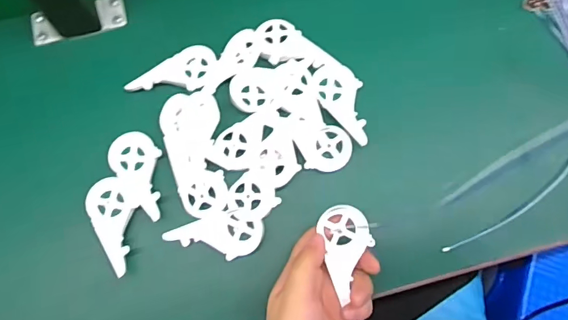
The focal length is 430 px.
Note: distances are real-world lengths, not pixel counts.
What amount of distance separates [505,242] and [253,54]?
0.32m

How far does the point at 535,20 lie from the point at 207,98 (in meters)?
0.38

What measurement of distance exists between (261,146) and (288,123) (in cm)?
3.8

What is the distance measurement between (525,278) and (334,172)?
479 millimetres

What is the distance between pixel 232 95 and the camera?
1.474 feet

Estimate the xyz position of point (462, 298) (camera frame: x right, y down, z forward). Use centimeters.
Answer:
(24.8, 19.2, 60.4)

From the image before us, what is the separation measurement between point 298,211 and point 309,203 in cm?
1.4

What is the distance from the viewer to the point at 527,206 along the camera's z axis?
436mm

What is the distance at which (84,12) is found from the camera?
0.45 m

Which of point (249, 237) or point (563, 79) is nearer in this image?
point (249, 237)

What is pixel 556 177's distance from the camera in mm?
447

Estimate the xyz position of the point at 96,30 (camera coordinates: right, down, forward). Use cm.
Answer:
(-20.9, -14.4, 47.4)

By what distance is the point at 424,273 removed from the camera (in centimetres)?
42.2

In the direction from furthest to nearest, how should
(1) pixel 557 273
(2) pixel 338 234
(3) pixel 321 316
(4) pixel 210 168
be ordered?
(1) pixel 557 273 → (4) pixel 210 168 → (2) pixel 338 234 → (3) pixel 321 316

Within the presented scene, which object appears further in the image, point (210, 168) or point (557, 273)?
point (557, 273)

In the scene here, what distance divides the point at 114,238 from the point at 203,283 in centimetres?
9.4

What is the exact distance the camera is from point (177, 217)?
41.7 cm

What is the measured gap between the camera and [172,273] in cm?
41.4

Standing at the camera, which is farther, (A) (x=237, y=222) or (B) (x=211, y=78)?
(B) (x=211, y=78)

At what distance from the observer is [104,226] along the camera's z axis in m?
0.41

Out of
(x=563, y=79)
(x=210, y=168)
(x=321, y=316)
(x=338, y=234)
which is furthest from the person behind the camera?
(x=563, y=79)

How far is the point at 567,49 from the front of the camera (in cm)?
48.4

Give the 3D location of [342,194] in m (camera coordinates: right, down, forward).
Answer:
(0.058, 0.035, 0.432)
